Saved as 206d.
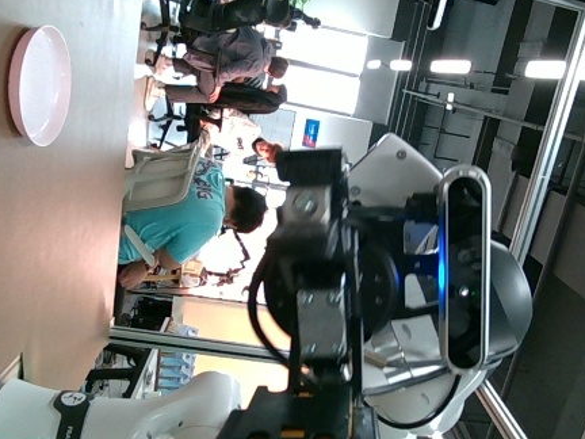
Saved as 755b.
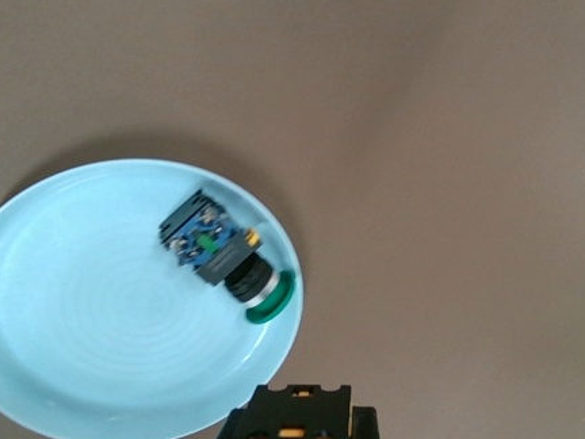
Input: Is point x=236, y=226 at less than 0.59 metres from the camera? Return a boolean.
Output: true
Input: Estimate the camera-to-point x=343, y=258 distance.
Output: 0.34 metres
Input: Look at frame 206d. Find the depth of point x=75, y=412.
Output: 0.85 metres
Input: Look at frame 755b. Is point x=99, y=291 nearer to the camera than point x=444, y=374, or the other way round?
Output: point x=99, y=291
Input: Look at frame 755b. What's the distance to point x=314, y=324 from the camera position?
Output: 0.36 metres
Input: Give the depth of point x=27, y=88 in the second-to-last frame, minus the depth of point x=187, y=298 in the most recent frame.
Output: 0.47 metres
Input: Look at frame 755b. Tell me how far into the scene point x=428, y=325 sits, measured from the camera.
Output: 0.38 metres
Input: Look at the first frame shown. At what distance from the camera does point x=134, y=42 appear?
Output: 1.37 metres
